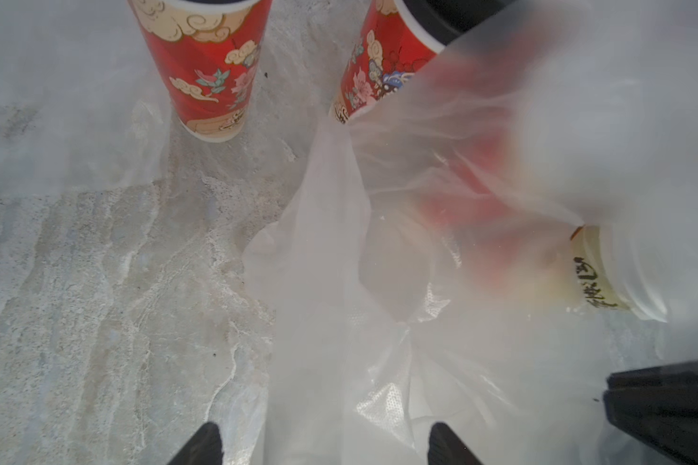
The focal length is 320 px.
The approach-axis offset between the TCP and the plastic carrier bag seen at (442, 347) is 19.0 cm.
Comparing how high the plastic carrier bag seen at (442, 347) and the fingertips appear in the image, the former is higher.
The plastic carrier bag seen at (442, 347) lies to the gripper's right.
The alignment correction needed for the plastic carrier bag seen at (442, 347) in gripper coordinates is 11.6 cm to the right and 14.0 cm down.
